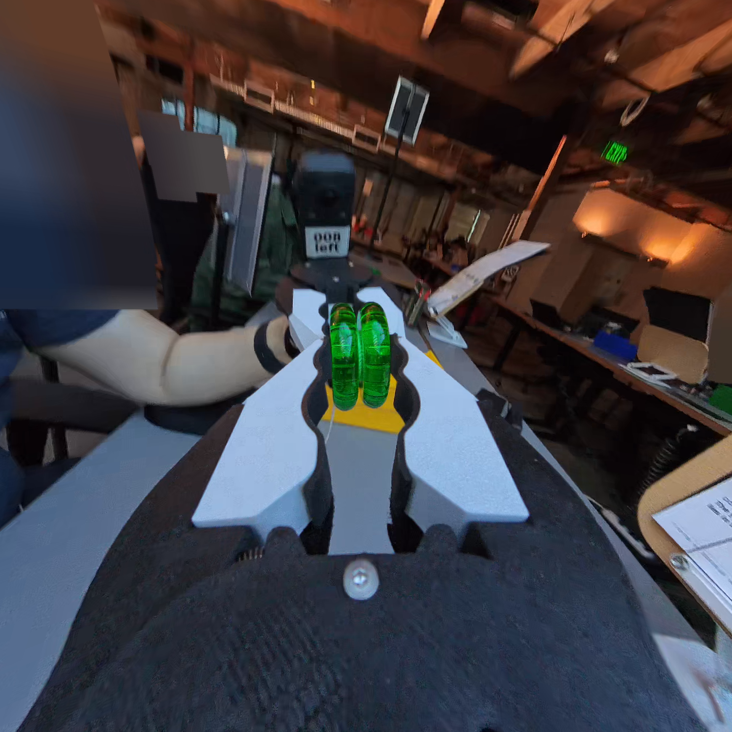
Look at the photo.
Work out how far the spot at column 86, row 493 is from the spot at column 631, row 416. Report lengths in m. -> Roughly 2.640 m in a straight line.
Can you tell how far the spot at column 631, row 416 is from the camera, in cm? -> 200.3 cm from the camera.
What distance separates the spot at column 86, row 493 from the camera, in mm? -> 318 mm or so.
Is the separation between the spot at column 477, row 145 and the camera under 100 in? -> No.
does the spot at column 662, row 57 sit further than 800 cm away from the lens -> No.
